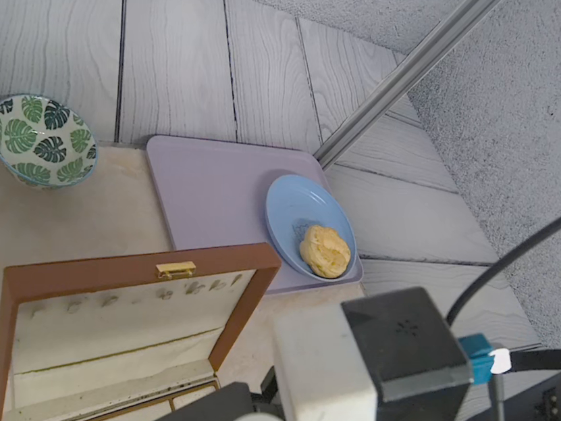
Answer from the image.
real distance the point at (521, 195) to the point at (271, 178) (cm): 40
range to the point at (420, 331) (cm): 12
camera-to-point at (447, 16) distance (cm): 77
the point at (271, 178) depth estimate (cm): 83
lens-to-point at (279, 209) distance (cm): 79
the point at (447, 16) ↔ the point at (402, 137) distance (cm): 19
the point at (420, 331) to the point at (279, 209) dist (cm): 67
